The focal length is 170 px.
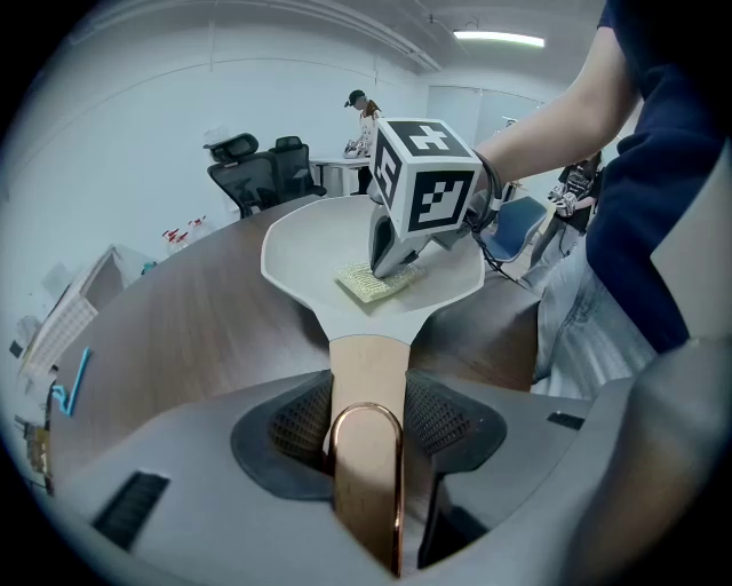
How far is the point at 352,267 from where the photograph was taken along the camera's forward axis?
267 millimetres

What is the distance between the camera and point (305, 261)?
26.9cm

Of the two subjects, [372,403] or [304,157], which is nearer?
[372,403]

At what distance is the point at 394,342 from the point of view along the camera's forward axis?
3.92 inches

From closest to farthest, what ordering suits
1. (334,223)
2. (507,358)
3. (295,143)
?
(507,358) < (334,223) < (295,143)

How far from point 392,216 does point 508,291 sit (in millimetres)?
298

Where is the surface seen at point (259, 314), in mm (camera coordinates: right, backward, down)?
(-161, -232, 36)

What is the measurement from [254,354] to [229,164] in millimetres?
1241

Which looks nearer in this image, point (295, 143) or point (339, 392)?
point (339, 392)

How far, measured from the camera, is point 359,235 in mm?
338

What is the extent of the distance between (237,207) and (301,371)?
2.292 metres

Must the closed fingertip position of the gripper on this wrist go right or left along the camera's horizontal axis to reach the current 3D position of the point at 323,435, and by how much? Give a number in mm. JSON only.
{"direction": "left", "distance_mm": 34}

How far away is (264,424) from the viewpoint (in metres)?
0.047

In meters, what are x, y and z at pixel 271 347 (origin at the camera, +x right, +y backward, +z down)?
(-0.122, -0.197, 0.073)

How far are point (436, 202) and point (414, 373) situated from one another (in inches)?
4.67

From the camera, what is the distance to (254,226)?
0.439 meters

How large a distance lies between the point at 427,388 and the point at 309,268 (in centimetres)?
24.4

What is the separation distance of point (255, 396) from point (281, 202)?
1.477 meters

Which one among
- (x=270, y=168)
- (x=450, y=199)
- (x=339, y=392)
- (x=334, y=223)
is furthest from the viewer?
(x=270, y=168)

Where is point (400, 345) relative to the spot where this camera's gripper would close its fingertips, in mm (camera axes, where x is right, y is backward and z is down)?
(12, 11, -20)

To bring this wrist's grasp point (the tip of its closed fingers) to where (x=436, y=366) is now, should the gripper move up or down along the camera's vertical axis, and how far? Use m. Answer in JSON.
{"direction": "down", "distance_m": 0.039}

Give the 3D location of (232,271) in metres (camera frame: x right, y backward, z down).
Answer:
(-0.271, -0.296, -0.036)

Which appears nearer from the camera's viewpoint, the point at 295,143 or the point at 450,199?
the point at 450,199

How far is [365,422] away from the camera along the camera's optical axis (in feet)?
0.251

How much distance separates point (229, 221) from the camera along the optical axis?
5.402 ft

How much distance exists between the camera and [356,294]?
24.5 centimetres

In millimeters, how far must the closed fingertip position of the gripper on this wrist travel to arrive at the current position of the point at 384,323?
33
